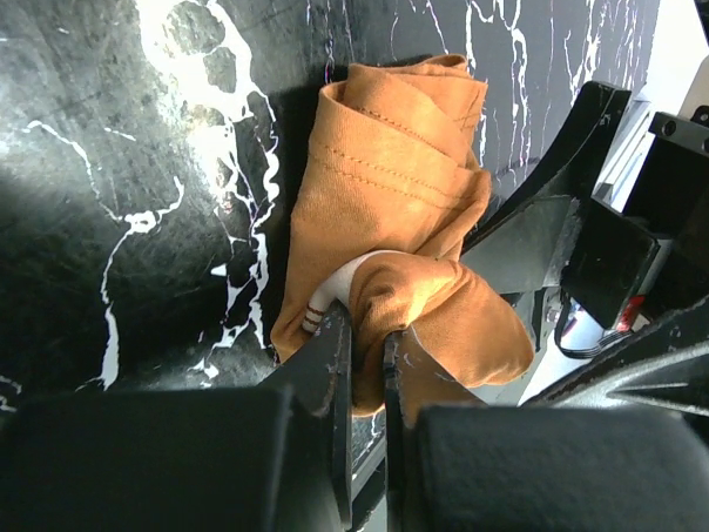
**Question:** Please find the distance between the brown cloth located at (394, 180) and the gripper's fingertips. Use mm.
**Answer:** 44 millimetres

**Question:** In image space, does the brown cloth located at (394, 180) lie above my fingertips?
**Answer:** yes

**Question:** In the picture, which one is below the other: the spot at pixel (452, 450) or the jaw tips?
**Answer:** the spot at pixel (452, 450)

